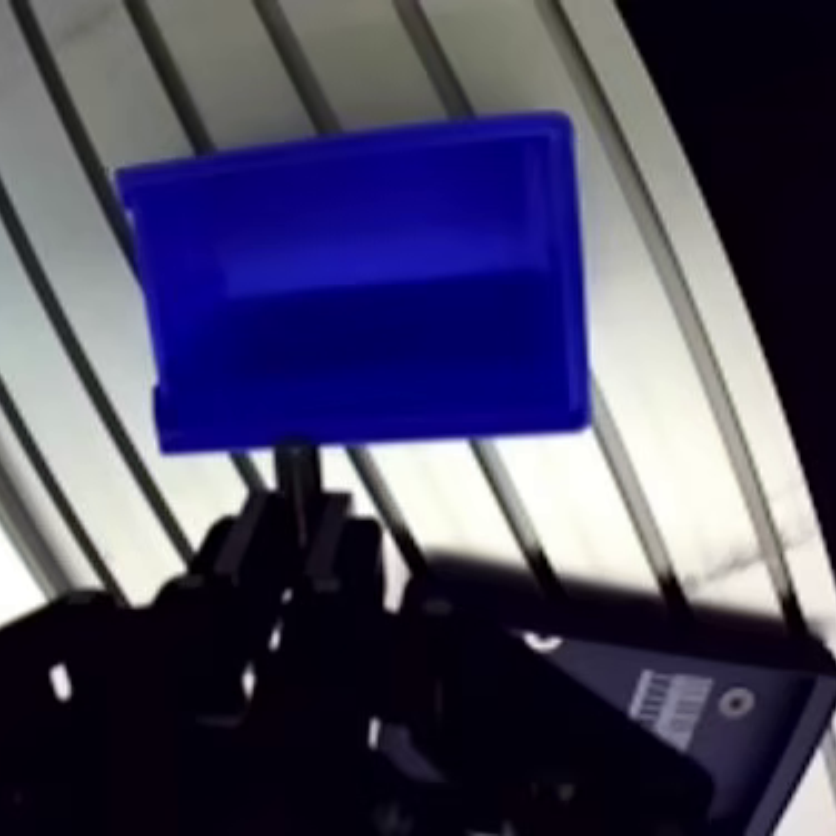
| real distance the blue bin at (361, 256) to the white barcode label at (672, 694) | 9.7 inches |
